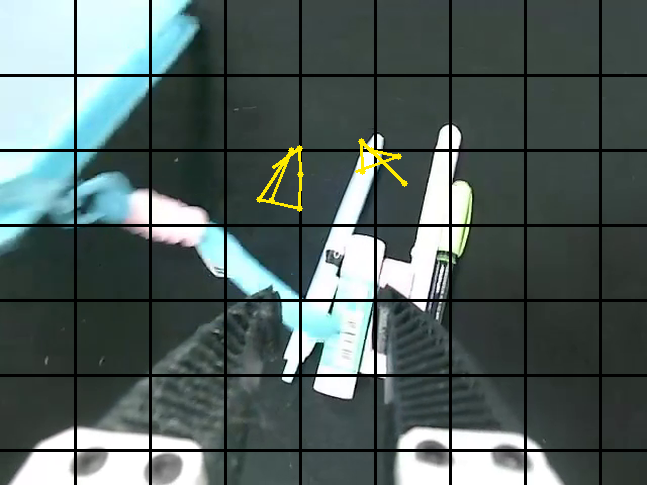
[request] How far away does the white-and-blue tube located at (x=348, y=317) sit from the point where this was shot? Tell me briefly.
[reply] It's roughly 23.5cm from the lens.
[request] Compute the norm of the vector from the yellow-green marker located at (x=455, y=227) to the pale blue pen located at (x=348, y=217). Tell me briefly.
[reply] 5.9cm
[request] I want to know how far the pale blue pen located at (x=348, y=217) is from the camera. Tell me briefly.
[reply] That's 25.4cm.
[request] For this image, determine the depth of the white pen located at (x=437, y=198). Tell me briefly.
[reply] Roughly 25.7cm from the viewpoint.
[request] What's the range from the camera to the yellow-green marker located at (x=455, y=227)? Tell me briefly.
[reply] The yellow-green marker located at (x=455, y=227) sits about 25.0cm away.
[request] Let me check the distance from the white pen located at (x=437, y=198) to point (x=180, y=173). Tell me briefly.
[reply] Straight line: 14.6cm.
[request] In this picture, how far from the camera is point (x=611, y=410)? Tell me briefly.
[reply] Its depth is about 24.5cm.
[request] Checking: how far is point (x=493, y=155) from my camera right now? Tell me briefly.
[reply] Maybe 26.8cm.
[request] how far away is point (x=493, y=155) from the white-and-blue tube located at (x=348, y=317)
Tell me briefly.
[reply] Around 12.9cm, point to point.
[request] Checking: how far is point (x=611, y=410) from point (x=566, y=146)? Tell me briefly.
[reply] The distance is about 14.9cm.
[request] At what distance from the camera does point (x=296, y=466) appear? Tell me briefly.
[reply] I'd say 23.4cm.
